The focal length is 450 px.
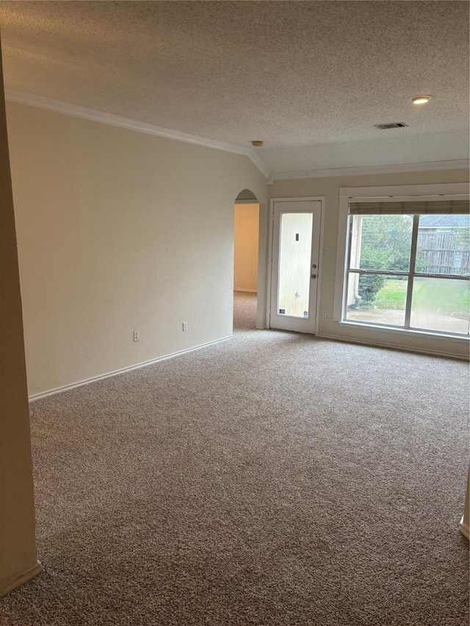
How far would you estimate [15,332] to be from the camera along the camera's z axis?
182 centimetres

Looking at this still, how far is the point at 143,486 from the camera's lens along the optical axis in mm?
2686

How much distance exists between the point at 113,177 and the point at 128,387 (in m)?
2.01

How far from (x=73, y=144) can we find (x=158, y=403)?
93.4 inches

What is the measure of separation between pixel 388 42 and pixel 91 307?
3193 mm

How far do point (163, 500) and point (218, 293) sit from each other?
11.7 ft

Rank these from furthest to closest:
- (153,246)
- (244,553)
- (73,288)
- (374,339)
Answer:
(374,339)
(153,246)
(73,288)
(244,553)

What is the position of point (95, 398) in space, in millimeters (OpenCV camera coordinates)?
(-1228, 758, 3973)

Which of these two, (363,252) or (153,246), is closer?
(153,246)

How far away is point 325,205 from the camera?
6.10m

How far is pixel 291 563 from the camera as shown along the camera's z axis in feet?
6.82

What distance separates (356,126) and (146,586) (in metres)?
4.16

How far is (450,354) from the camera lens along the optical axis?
546cm

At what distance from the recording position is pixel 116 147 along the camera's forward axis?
4293 millimetres

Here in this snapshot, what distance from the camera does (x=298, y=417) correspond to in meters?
3.66

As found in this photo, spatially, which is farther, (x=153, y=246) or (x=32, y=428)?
(x=153, y=246)

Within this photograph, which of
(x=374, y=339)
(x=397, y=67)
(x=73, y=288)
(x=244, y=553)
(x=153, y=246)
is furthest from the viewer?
(x=374, y=339)

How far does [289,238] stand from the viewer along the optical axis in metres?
6.49

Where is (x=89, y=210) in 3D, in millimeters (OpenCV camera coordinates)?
(-1337, -936, 4129)

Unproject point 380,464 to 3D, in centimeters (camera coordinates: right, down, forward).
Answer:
(96, 100, 298)

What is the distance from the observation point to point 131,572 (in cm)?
201

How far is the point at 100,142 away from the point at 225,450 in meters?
2.96

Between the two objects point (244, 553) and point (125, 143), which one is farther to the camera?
point (125, 143)
